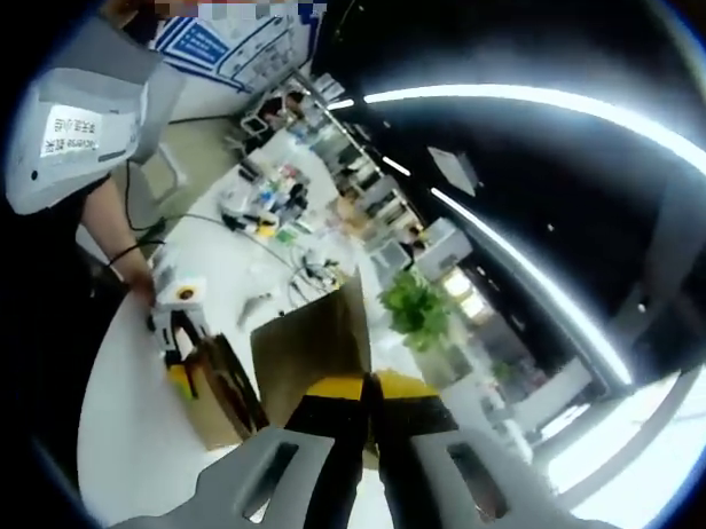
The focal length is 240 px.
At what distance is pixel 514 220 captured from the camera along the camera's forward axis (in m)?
3.239

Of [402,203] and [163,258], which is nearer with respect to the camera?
[163,258]

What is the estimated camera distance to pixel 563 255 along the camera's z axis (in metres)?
2.418

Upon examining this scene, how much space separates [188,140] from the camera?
94.41 inches

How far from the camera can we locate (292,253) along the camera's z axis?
91.6 cm

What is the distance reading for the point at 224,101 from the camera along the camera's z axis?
122.49 inches

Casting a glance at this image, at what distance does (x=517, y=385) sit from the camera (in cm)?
377.0

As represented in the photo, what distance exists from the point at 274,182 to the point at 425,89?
273.6cm

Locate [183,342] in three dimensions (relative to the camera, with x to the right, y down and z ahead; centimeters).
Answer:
(-29.4, 13.5, 32.9)

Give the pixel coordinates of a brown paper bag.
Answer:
[314, 344]

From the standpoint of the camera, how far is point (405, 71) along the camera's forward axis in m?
2.729

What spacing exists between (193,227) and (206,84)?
3.156 meters

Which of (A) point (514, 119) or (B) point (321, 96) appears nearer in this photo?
(A) point (514, 119)

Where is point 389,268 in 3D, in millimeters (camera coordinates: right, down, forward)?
(500, 56, 3348)

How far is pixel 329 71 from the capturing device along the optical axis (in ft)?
14.469

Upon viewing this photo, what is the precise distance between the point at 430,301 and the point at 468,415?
2.154ft

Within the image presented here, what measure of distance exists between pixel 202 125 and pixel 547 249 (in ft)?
19.116

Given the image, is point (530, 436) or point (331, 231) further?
point (530, 436)
